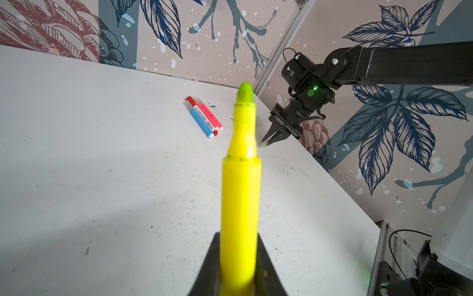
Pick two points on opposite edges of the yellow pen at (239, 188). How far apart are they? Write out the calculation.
Real size ~ 1.5 cm
Endpoints: (222, 188), (259, 189)
Apparent size = sqrt((259 - 222)**2 + (189 - 188)**2) = 37 px
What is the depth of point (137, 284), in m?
0.188
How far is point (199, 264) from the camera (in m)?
0.230
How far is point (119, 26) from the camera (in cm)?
43.3
